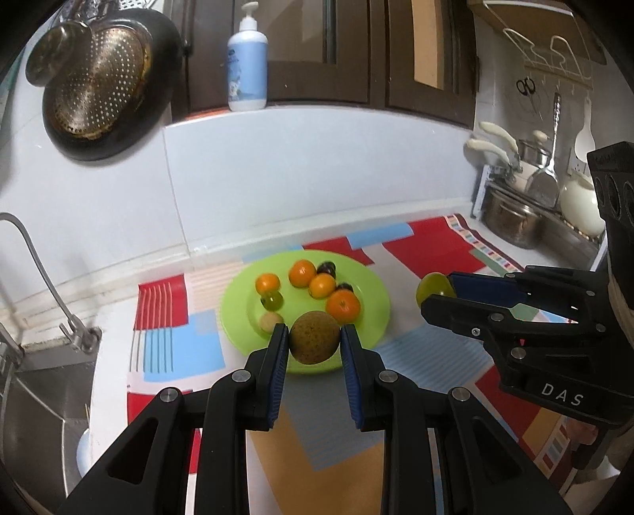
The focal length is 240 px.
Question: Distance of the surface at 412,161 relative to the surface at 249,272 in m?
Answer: 0.380

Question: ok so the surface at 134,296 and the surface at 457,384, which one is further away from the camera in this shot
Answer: surface at 134,296

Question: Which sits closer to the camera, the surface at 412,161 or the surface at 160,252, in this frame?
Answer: surface at 160,252

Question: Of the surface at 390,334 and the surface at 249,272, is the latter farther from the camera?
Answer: yep

